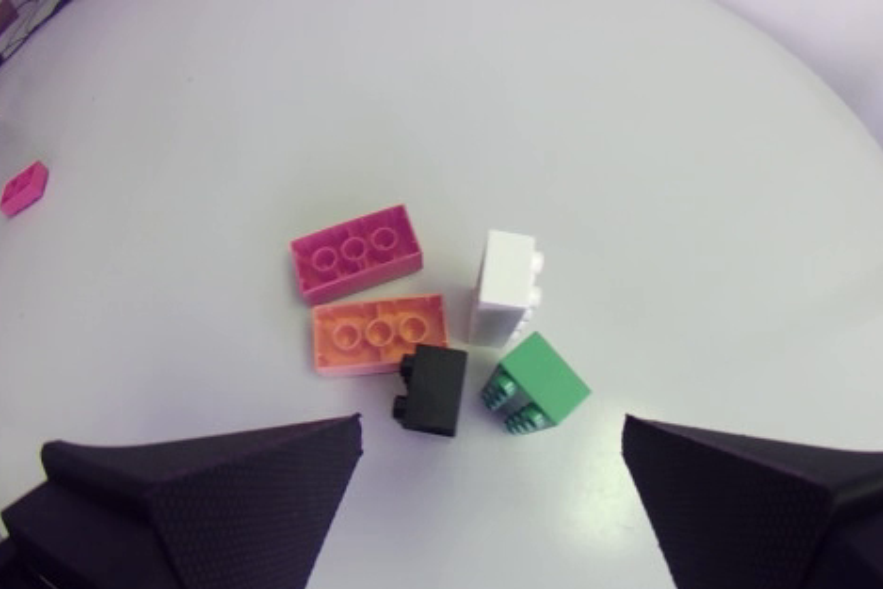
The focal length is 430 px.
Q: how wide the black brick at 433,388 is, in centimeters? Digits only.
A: 2.0
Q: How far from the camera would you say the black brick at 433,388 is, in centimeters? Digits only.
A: 14.7
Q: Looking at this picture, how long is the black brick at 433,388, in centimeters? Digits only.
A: 3.1
